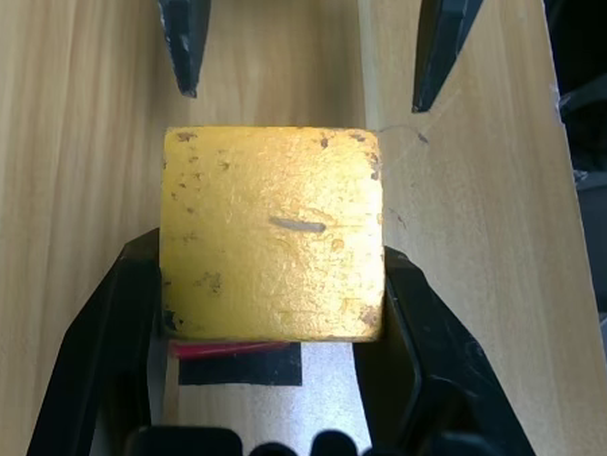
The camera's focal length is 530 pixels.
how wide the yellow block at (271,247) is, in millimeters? 42 millimeters.
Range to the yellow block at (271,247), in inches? 4.0 inches.
